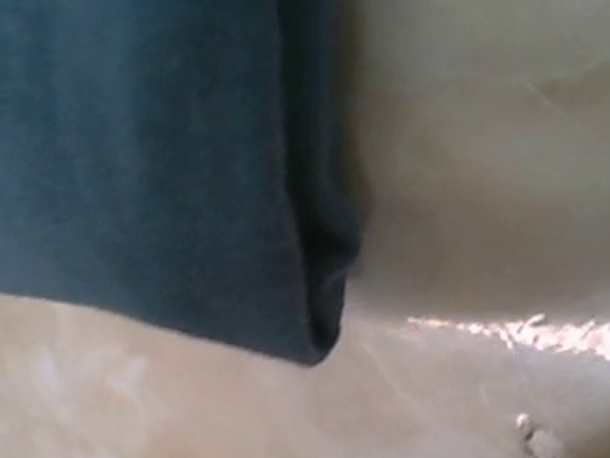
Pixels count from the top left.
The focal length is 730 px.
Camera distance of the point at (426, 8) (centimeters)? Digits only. 7.8
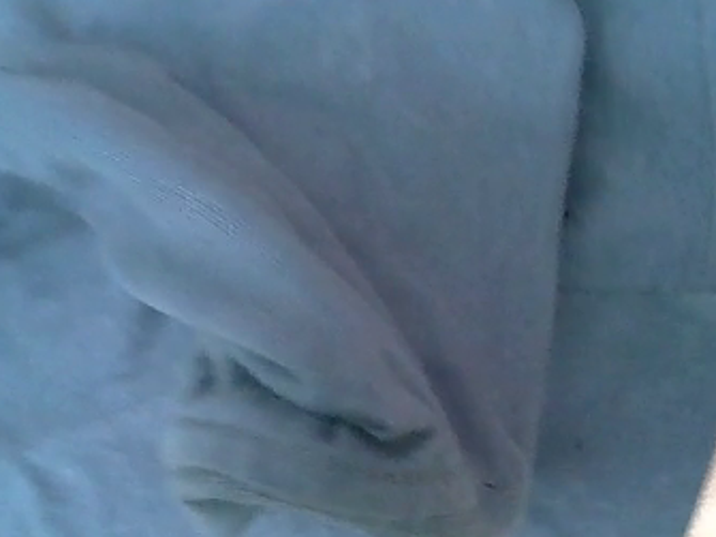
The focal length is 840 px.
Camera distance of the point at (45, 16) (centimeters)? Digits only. 23.7
